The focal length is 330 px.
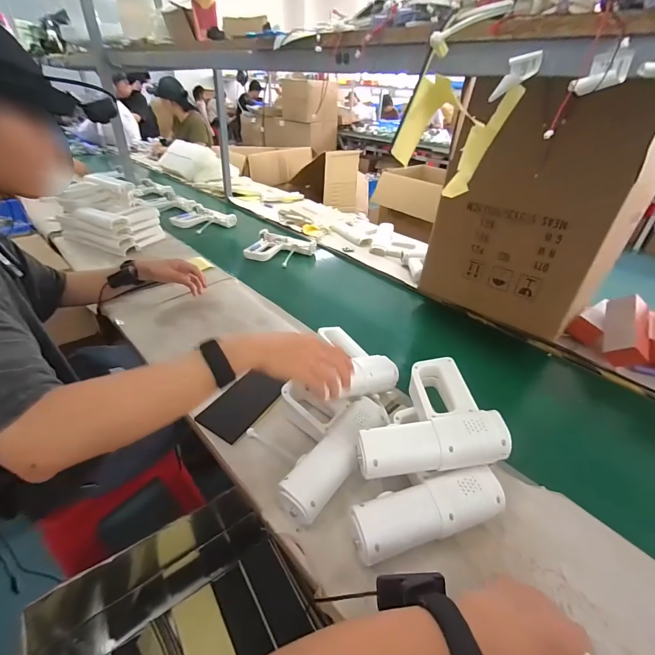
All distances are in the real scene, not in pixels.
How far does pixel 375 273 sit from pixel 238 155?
1578mm

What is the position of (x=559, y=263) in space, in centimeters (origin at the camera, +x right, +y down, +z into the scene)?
(49.9, -13.9, 70.9)

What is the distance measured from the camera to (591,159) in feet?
2.017

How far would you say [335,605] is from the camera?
1.288 feet

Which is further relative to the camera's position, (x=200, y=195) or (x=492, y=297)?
(x=200, y=195)

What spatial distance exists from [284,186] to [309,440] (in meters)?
2.323

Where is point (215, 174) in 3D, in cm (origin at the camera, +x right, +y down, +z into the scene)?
(-64.1, -87.8, 188.7)

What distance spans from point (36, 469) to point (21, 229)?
1.612 metres

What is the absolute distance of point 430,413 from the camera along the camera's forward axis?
503 mm

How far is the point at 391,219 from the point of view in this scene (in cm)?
201.0

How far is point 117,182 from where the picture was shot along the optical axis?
1.231 m

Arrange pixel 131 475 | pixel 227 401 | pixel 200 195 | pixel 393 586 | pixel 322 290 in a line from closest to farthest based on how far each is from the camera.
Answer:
pixel 393 586 → pixel 227 401 → pixel 131 475 → pixel 322 290 → pixel 200 195

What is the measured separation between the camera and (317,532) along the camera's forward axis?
18.01 inches

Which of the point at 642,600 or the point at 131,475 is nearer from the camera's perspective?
the point at 642,600

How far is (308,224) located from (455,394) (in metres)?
1.078

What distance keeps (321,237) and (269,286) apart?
1.235ft

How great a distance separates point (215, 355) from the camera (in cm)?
41.8

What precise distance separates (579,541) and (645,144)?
2.120ft

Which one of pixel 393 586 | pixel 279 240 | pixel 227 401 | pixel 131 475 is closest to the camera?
pixel 393 586

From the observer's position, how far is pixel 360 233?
134.1 centimetres

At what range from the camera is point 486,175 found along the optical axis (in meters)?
0.738

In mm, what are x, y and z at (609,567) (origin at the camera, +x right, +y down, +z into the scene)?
(357, 304, 418)

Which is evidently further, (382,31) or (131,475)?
(131,475)
